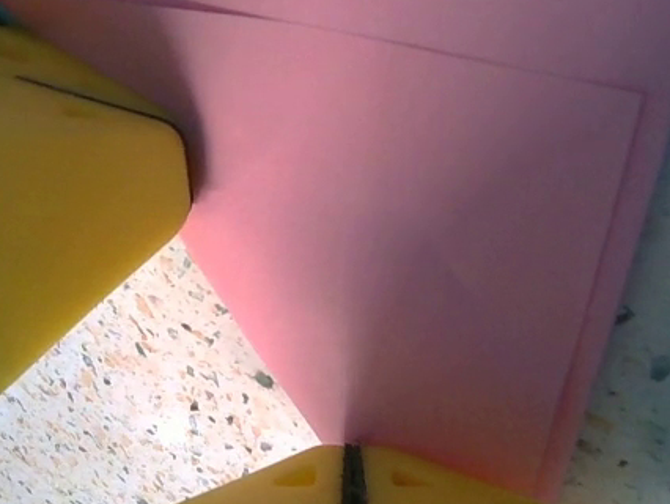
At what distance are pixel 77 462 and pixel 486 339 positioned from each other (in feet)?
0.424

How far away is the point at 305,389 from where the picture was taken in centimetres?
9.8

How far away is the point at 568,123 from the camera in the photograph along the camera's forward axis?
0.199ft

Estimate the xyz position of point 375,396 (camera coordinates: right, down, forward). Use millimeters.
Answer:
(6, 21, 90)

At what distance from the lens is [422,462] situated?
83 millimetres

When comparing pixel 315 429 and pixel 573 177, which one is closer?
pixel 573 177

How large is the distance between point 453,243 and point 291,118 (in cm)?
2.6

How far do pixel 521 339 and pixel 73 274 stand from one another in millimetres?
54

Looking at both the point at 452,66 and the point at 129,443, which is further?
the point at 129,443

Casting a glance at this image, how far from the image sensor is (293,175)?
3.20 inches

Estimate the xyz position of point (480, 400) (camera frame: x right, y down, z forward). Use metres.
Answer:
(0.019, 0.019, 0.080)

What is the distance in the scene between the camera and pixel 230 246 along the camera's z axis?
3.67 inches

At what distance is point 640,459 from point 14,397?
0.503ft

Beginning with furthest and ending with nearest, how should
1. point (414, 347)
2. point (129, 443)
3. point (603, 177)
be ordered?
point (129, 443) → point (414, 347) → point (603, 177)

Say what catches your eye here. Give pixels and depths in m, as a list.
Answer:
- paper (438, 210): 0.072 m

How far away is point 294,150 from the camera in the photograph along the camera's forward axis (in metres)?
0.079

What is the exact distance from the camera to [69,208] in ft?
0.231

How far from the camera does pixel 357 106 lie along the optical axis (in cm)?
7.2
